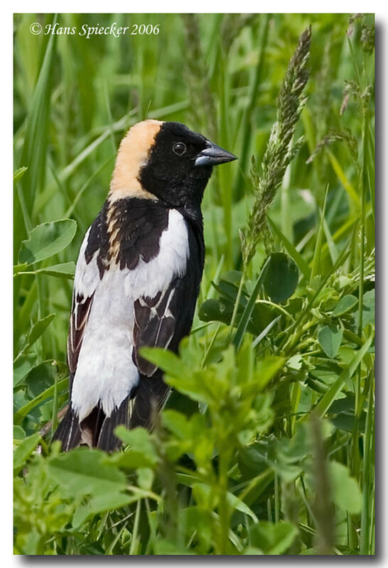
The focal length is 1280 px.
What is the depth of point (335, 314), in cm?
50.5
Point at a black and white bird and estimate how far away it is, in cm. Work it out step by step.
Location: (136, 282)
Edge pixels: (94, 444), (179, 123)
Apparent size = sqrt((179 - 94)**2 + (444 - 123)**2) = 332 px
True size ~ 14.3 cm
Distance from the camera = focal length * true size / apparent size = 1280 * 14.3 / 332 = 55.1 cm
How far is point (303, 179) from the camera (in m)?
0.66
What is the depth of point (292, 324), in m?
0.53
